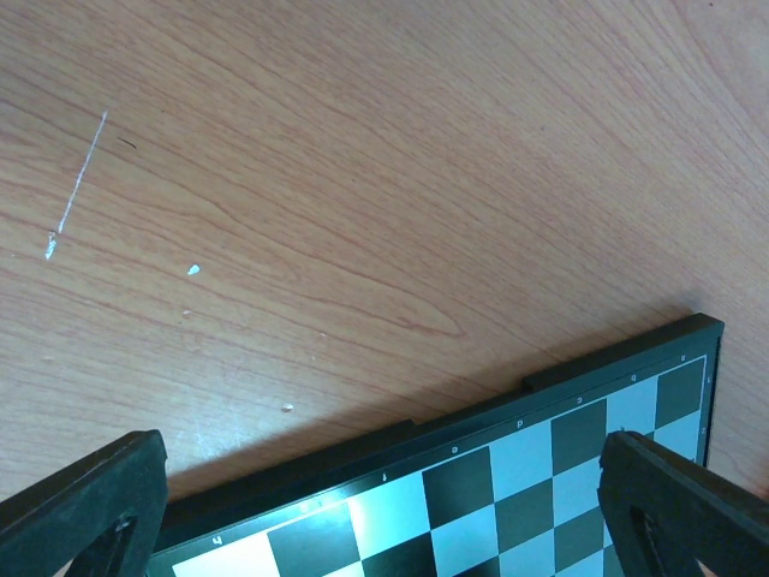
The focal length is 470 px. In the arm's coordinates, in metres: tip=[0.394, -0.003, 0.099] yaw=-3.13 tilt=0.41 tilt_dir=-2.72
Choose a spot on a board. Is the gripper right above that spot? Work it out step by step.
Board: at (484, 489)
Where the gripper would land: (297, 327)
Gap right in the image ≈ 0.074 m
Gap up in the image ≈ -0.080 m
Image right, in the arm's axes = (cos(yaw), sin(yaw)) = (cos(-3.13), sin(-3.13)) = (-1.000, -0.012)
Image up, in the arm's axes = (-sin(yaw), cos(yaw)) = (0.012, -1.000)
Move = gap right × image right + gap up × image up = 0.074 × (-1.000, -0.012) + (-0.080) × (0.012, -1.000) = (-0.075, 0.079) m
New position = tip + move = (0.394, -0.003) + (-0.075, 0.079) = (0.319, 0.076) m
Length of the move = √((-0.075)² + 0.079²) = 0.109 m
Lined up (within 0.02 m)? 0.109 ≥ 0.02, so no
